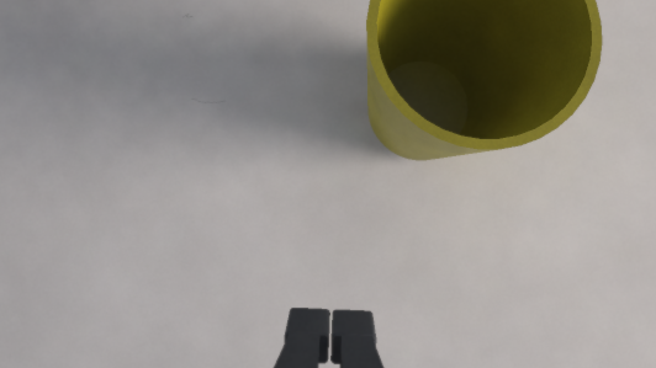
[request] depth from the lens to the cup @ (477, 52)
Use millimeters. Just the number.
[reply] 235
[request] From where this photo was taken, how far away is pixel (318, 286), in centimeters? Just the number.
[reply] 25.7
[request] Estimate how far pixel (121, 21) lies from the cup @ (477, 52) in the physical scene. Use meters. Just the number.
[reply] 0.156
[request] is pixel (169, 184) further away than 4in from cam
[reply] Yes.
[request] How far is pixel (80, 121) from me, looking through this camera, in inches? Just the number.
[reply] 10.3
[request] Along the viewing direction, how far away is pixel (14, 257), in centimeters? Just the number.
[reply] 25.4
